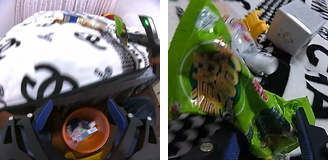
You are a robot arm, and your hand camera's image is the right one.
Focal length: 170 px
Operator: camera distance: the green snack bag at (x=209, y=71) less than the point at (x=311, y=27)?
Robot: Yes
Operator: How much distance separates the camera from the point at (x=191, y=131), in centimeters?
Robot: 14.1 cm
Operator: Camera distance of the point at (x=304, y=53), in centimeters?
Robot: 28.3 cm
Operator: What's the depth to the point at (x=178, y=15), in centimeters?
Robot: 23.5 cm
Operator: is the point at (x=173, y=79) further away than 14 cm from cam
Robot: No
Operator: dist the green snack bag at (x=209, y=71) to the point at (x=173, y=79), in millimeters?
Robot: 20 mm
